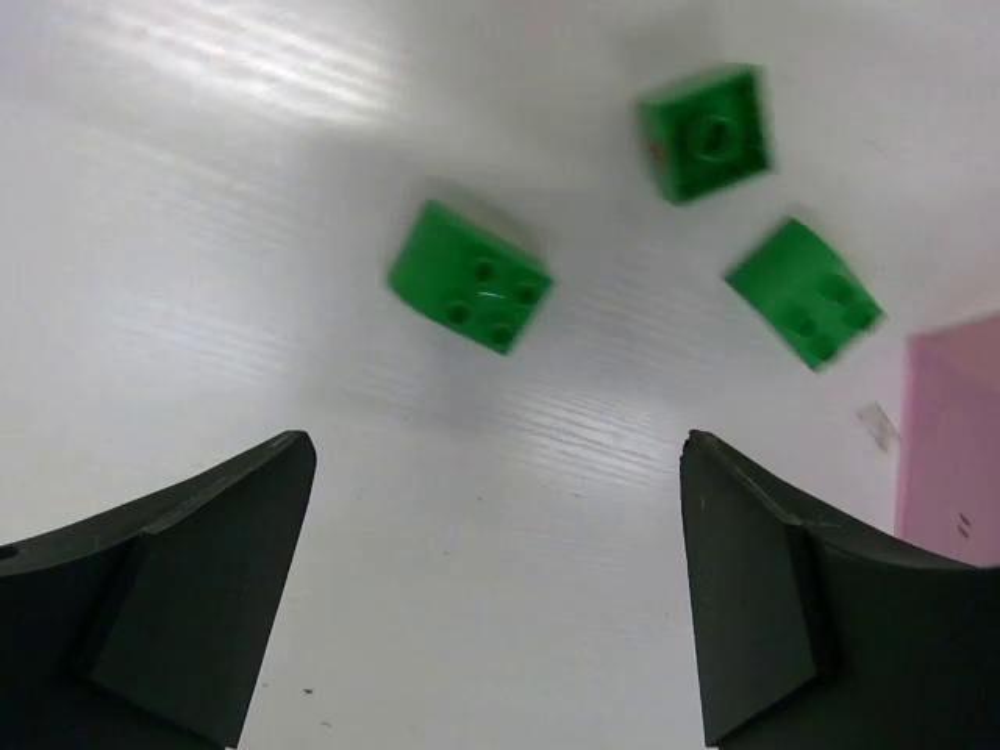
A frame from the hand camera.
If the photo were read like a map with north at the top, which of the dark green brick at (703,124) or the dark green lego at (792,280) would be further south?
(A) the dark green brick (B) the dark green lego
B
If this image were projected onto a see-through screen, is the dark green lego at (792,280) on the right or left for viewers behind the screen?
(A) right (B) left
B
Which side should I shove the dark green lego at (792,280) from, left or right, so it slides out of the frame across the more distant side edge?
(A) right (B) left
A
